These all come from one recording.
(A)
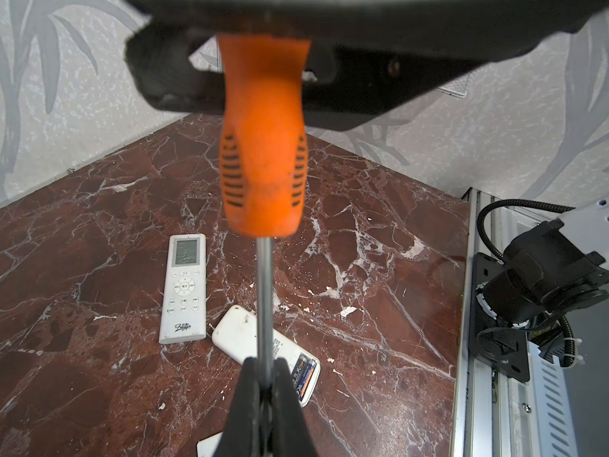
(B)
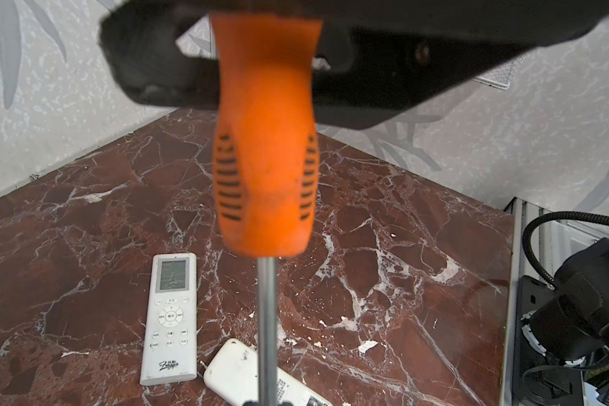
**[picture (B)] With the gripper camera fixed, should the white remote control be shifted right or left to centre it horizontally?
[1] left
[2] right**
2

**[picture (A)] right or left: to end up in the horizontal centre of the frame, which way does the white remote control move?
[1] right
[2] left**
1

